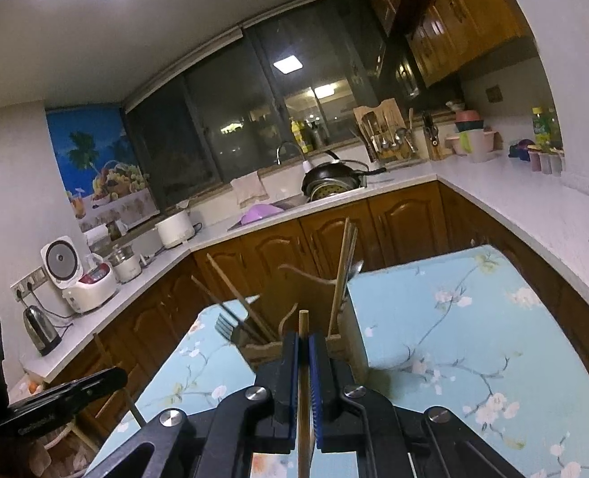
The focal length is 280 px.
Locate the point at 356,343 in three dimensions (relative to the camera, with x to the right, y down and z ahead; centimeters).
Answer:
(7.6, 12.6, 31.4)

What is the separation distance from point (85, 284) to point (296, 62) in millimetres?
1944

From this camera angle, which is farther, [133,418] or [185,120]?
[185,120]

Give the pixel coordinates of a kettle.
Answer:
(40, 328)

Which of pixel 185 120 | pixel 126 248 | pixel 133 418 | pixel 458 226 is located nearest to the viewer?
pixel 133 418

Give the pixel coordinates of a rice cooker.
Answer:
(78,273)

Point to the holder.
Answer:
(357, 340)

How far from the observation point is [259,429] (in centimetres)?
5.7

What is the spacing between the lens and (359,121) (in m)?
1.502

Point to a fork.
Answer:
(227, 326)

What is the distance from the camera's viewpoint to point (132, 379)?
0.958 metres

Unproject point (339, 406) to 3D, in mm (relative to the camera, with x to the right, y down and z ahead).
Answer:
(12, 44, 63)

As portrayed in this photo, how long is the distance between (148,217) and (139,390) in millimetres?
1626

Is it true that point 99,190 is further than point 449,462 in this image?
Yes

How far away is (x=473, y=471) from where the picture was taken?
1.37 inches

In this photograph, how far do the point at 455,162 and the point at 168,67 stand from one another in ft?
7.513

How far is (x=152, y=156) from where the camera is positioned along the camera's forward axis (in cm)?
223.6

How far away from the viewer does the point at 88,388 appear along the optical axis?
143 mm

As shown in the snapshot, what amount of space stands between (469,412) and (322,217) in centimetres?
117.2

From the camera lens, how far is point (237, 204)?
204.9 centimetres

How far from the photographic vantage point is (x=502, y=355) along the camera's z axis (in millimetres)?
266
